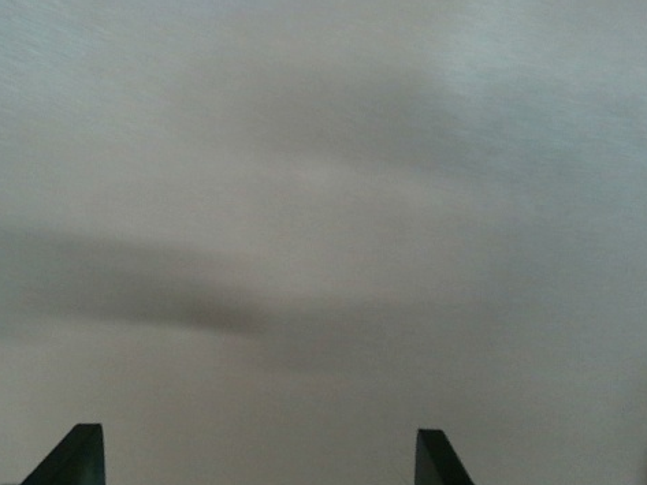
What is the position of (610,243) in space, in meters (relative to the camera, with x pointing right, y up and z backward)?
(0.128, -0.001, -0.244)

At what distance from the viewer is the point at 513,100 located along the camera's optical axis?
218 millimetres

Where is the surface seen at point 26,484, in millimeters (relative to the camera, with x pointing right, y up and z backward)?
(-66, -54, -112)

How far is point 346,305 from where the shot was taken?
0.768 ft

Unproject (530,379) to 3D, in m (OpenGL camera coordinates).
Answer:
(0.099, -0.066, -0.259)

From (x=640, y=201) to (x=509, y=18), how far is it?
101 millimetres

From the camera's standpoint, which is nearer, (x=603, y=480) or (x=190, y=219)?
(x=190, y=219)

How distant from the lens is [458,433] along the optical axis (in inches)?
10.37

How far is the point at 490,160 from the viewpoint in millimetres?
224

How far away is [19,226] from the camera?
0.204m

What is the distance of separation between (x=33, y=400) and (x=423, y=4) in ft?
0.761

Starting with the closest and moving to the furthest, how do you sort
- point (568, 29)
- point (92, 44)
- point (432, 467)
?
1. point (432, 467)
2. point (92, 44)
3. point (568, 29)

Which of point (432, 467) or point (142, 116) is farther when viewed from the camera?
point (142, 116)

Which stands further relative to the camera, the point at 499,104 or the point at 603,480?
the point at 603,480

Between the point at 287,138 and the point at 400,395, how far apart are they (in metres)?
0.131

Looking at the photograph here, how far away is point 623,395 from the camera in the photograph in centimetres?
27.0

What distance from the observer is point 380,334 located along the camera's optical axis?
9.49 inches

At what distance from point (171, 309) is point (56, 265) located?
0.163ft

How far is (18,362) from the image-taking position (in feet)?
0.722

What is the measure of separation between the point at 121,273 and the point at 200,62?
9.1 cm

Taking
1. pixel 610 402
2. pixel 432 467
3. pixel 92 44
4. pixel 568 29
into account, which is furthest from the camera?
pixel 610 402

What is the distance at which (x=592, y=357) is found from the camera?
0.261 meters

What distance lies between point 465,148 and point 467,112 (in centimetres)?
1.4
